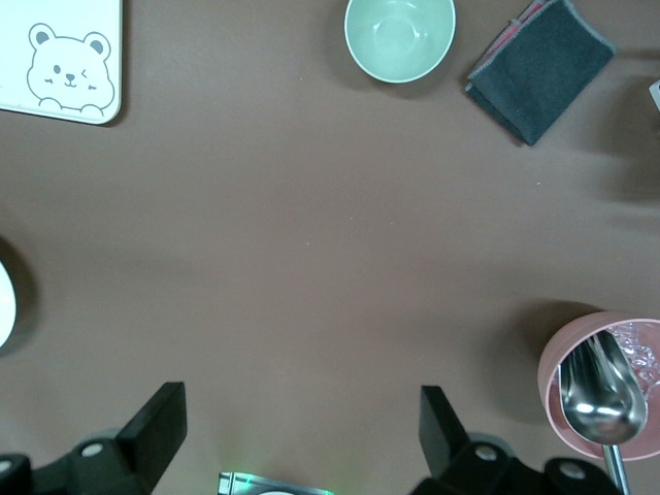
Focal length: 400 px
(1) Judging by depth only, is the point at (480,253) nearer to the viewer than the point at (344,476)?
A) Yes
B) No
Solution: A
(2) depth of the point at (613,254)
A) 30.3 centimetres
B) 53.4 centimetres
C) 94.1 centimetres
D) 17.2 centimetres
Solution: B
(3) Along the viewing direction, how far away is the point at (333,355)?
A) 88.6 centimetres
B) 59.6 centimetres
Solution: B
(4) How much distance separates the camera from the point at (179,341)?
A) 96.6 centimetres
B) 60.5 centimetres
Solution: B
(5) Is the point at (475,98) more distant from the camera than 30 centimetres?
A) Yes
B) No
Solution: A
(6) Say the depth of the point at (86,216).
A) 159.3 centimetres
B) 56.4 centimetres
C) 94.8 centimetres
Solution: B
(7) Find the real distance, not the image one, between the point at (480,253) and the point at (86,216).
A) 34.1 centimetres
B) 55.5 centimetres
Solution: B
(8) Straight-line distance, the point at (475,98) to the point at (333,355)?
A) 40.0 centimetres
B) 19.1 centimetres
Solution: A
